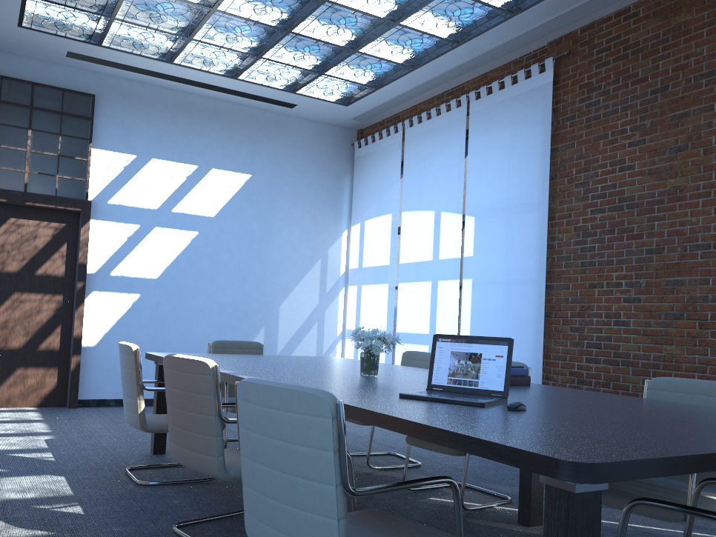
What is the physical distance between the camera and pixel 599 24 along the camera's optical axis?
19.9 ft

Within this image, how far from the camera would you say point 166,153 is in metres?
8.32

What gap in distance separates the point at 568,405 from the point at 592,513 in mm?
1232

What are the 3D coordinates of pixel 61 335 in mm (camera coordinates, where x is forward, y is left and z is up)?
(7626, 3468, -781)

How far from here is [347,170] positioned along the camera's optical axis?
966 centimetres

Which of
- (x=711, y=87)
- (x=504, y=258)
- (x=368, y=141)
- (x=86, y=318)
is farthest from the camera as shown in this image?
(x=368, y=141)

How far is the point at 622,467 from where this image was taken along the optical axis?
1.59m

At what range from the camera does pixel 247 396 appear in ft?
6.90

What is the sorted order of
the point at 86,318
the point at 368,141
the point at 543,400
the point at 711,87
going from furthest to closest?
the point at 368,141 → the point at 86,318 → the point at 711,87 → the point at 543,400

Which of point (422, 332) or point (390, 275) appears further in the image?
point (390, 275)

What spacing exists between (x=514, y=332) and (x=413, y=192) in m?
2.51

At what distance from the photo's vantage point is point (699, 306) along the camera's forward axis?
497 centimetres

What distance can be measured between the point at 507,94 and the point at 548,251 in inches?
69.6

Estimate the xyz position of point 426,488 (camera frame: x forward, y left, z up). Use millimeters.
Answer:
(4495, -475, -1525)

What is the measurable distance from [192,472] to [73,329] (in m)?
3.68

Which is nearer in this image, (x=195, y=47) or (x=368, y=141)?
(x=195, y=47)

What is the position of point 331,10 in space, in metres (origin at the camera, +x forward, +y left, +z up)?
(6.18, 0.24, 2.38)

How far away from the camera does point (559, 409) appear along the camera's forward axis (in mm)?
2649

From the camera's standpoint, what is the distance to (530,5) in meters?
5.90

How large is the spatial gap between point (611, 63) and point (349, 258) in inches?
184

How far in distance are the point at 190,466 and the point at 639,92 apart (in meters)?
4.70

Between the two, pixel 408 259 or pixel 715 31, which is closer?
pixel 715 31

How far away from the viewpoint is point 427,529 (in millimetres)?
2281
